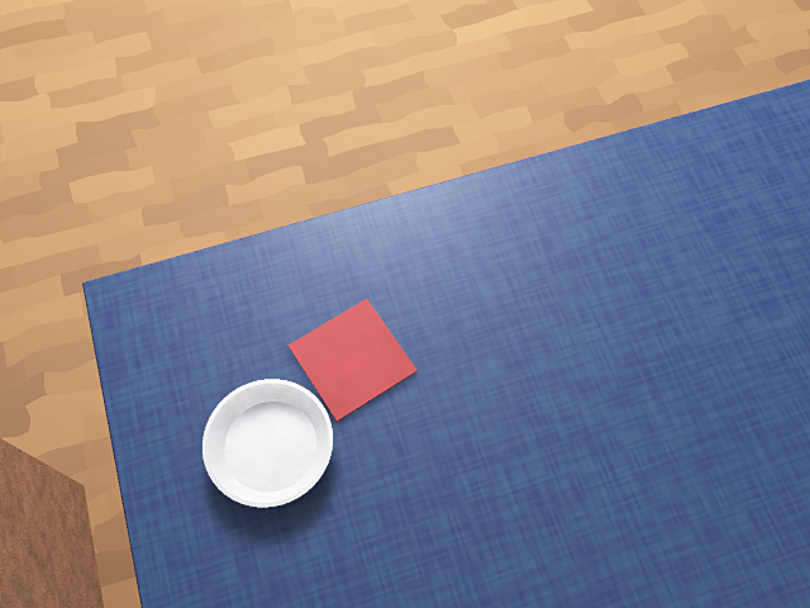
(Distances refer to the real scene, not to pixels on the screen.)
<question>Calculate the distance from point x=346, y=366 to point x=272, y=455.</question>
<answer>~5 in</answer>
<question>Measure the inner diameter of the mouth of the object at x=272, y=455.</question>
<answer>~5 in</answer>
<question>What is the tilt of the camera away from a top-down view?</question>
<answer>~24 deg</answer>
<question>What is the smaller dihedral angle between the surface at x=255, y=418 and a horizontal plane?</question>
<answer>~0 deg</answer>
